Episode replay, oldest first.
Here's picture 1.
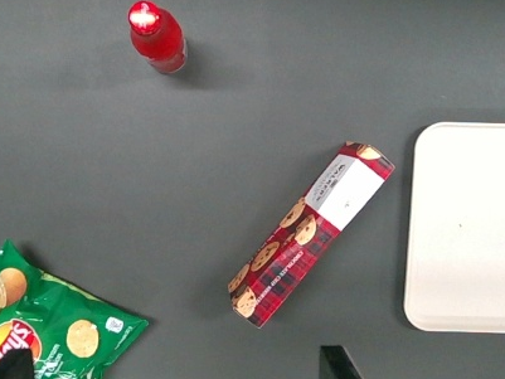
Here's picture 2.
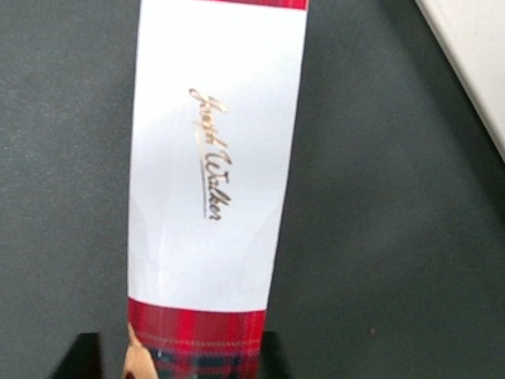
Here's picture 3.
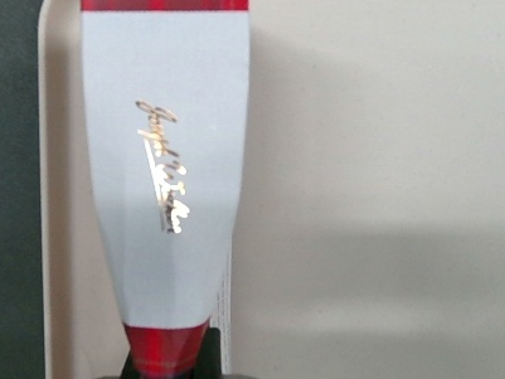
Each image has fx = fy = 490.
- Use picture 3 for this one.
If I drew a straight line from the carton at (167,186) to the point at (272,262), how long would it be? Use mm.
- around 116 mm
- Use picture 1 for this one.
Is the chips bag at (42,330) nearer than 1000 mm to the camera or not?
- yes
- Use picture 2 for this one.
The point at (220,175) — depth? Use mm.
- around 112 mm
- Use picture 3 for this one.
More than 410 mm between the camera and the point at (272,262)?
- no
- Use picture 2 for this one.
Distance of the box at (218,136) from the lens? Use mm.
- around 111 mm
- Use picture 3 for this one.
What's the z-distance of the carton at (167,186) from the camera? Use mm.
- around 115 mm
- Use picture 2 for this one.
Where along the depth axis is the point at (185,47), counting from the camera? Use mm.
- around 110 mm
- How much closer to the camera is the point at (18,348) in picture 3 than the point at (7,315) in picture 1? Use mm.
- 328 mm
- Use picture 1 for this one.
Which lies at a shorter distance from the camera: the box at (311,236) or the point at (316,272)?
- the box at (311,236)
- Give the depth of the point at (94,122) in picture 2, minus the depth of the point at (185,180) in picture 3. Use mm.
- 79 mm
